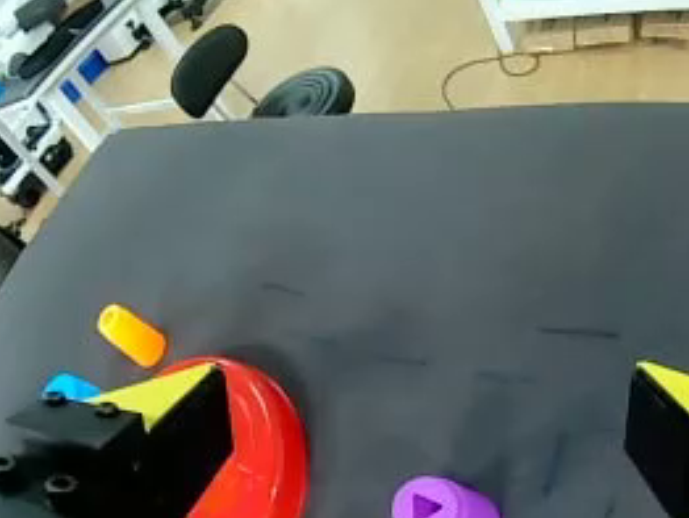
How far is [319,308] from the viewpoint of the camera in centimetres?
39.6

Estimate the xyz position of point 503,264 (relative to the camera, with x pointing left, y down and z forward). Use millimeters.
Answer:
(-98, 4, 336)

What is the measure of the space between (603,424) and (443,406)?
0.090 meters

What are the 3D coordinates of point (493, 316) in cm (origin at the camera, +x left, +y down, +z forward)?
(-8.6, 3.5, 31.9)

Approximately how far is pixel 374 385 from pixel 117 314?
8.81 inches

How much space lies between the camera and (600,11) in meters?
1.304

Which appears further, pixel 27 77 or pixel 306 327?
pixel 27 77

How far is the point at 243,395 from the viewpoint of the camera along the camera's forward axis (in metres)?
0.352

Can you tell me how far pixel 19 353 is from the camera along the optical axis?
59.7cm

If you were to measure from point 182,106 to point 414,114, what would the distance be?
0.981 m

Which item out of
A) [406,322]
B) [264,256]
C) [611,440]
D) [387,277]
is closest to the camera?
[611,440]

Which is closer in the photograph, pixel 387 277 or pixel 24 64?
pixel 387 277

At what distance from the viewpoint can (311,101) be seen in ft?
4.350

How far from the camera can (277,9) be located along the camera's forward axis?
2.892 m

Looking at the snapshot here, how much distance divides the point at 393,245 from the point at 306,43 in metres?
2.246

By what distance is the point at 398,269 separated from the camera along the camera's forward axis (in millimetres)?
378

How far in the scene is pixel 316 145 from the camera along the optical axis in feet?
1.695

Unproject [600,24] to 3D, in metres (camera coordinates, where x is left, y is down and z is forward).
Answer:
(-0.743, -0.685, 1.406)

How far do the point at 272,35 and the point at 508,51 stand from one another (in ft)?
4.775

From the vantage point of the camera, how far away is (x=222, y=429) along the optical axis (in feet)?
0.404

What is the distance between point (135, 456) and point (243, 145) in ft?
1.743

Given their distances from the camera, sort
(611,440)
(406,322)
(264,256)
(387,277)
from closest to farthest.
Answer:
(611,440), (406,322), (387,277), (264,256)
